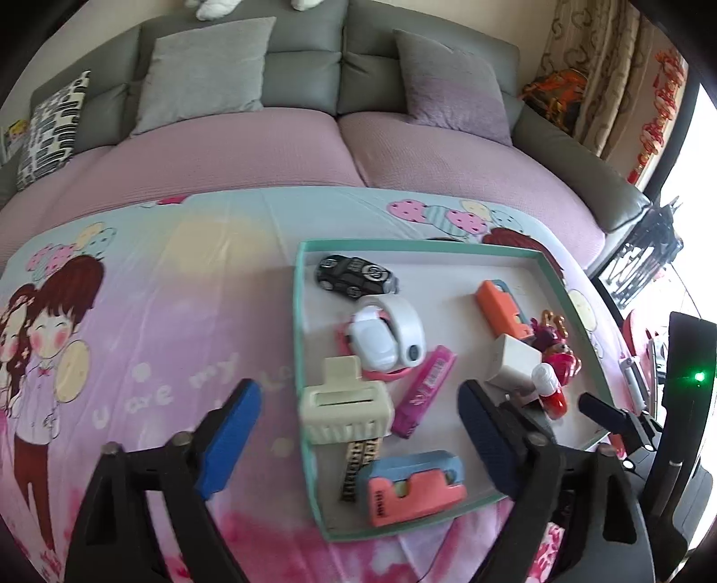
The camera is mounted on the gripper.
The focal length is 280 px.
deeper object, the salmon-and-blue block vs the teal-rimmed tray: the teal-rimmed tray
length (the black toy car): 2.8 in
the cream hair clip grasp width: 2.1 in
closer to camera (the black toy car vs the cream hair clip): the cream hair clip
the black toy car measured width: 1.4 in
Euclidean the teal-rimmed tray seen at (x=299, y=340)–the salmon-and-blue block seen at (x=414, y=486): 4.7 in
